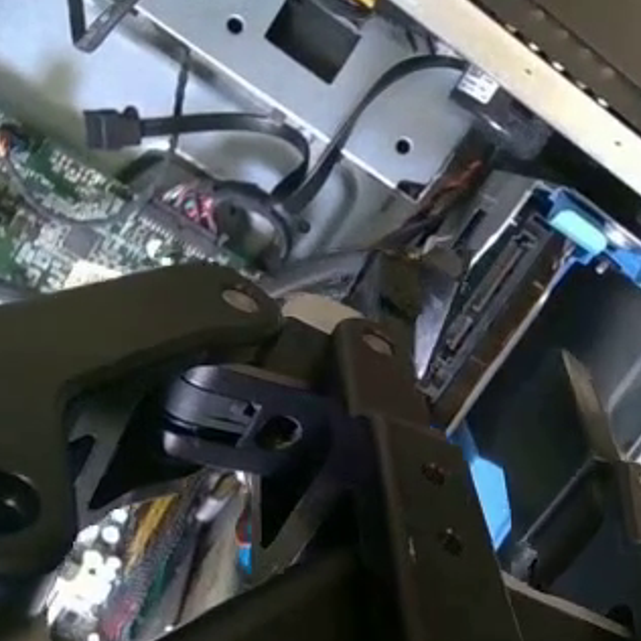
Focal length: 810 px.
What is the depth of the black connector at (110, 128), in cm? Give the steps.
Physical size ≈ 1.9 cm
Endpoints: (86, 130), (143, 127)
Apparent size = sqrt((143 - 86)^2 + (130 - 127)^2) = 57 px
Distance = focal length * physical size / apparent size = 810 * 1.9 / 57 = 27.0 cm
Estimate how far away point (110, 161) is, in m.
0.322
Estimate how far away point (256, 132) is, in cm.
31.1
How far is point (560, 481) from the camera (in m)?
0.125
